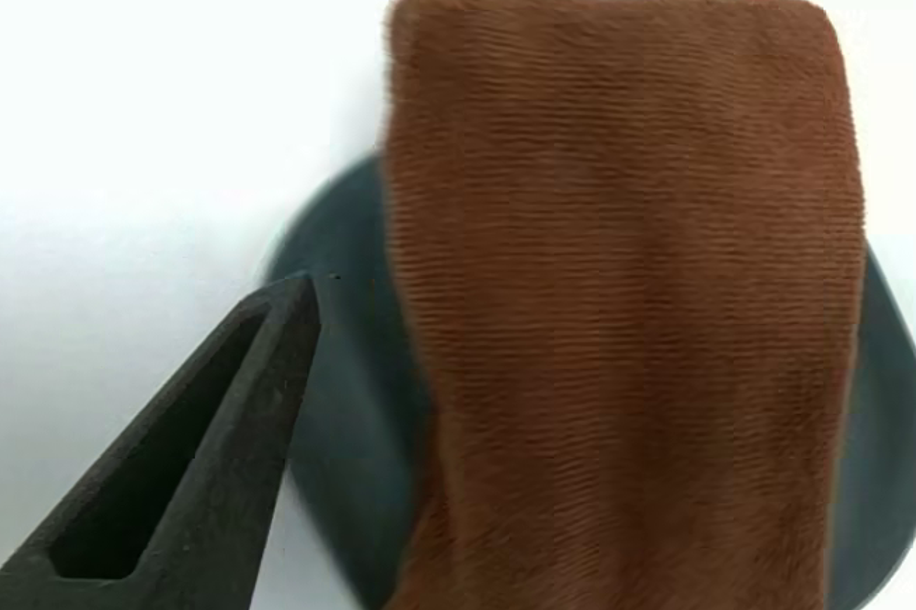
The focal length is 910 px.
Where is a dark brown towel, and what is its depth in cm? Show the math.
Pixel: (626, 204)
Edge pixels: (412, 337), (853, 341)
Size in the image = sqrt((853 - 412)^2 + (341 - 337)^2) = 441 px
Real size ≈ 7.7 cm
Depth = focal length * real size / size in the image = 910 * 7.7 / 441 = 15.9 cm
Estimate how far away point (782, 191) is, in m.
0.158
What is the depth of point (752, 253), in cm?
15.6
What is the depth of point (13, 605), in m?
0.071
